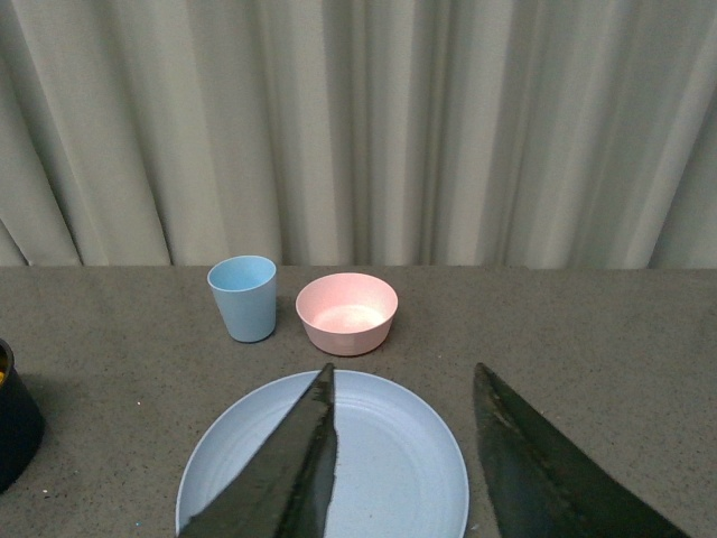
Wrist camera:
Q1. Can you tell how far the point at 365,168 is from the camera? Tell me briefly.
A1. About 25.4 in from the camera.

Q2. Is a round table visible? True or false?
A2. False.

